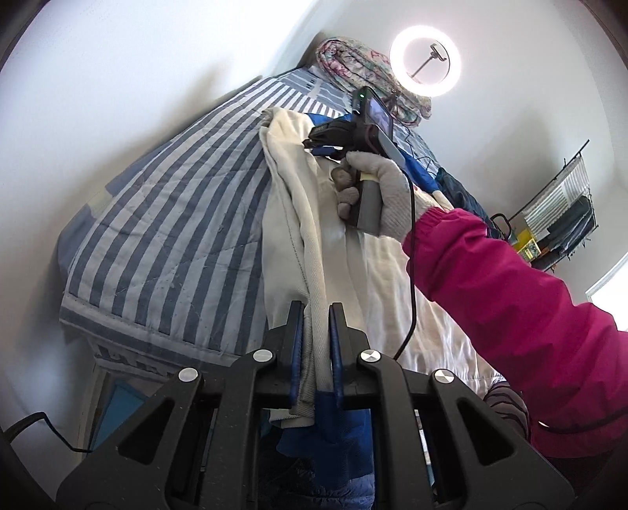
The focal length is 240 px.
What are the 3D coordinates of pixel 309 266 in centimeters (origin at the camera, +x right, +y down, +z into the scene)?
(-0.4, 1.1, 14.1)

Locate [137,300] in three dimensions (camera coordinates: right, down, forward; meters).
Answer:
(-0.140, 0.041, 0.149)

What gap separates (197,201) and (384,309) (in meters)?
0.25

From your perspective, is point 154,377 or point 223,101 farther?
point 223,101

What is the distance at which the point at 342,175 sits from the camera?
0.25 metres

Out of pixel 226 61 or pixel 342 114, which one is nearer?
pixel 226 61

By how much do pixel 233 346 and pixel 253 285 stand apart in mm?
61

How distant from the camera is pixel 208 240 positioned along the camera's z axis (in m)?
0.22

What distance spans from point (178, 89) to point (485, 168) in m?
2.51

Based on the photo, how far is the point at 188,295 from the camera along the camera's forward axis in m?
0.18

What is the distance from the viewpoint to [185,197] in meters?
0.23

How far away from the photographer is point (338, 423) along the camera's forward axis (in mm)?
104

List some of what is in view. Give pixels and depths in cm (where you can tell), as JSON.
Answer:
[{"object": "blue-and-white striped quilt", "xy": [177, 220], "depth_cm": 20.8}, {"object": "magenta sleeve", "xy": [510, 283]}]

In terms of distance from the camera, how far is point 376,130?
22.3cm

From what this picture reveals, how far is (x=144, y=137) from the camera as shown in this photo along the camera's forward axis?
0.22 meters

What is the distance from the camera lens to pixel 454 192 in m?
0.69

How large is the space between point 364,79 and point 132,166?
4.348ft

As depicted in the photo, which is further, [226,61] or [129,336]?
[226,61]
